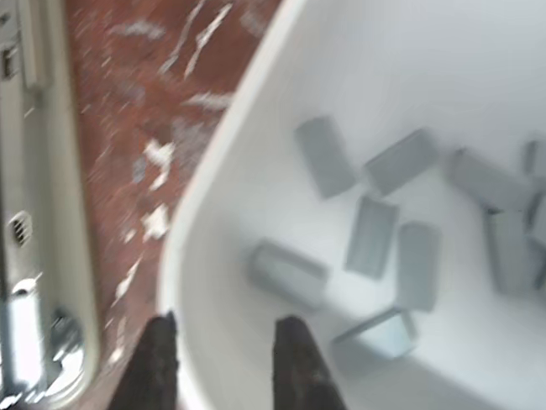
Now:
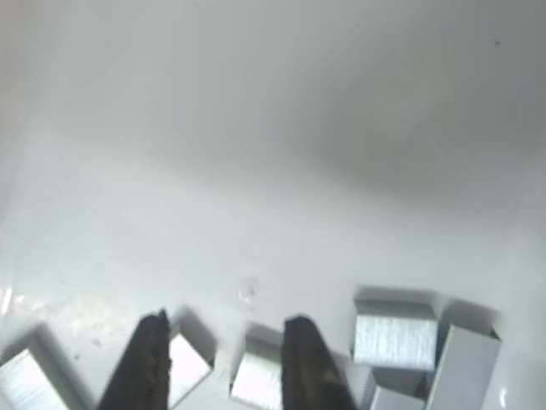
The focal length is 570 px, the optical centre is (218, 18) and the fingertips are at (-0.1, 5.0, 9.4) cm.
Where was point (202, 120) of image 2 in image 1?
[446, 15]
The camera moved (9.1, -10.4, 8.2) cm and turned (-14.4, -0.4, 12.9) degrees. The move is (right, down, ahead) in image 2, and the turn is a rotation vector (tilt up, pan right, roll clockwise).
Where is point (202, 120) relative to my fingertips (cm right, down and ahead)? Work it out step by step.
In image 1: (446, 15)
Lens distortion: small
With the camera's turn undone = (446, 15) rotated by (14.4, 0.4, -12.9) degrees = (438, -185)
Parallax in y = -185 - 120 = -305 px
Pixels from centre = -185 - 18 = -203 px
Depth = (focal length * move down - pixels from centre * move ahead) / parallax = (570 * (-10.4) - (-203) * 8.2) / (-305) = (-5928 - (-1664.6)) / (-305) = -4263.4 / (-305) = 14.0 cm
Right of the camera ~ -0.4 cm
Down from the camera ~ 2.3 cm
Offset = (right, down, depth) - fingertips = (-0.4, 2.3, 14.0) - (-0.1, 5.0, 9.4) = (-0.3, -2.7, 4.6) cm
Between the fingers? no
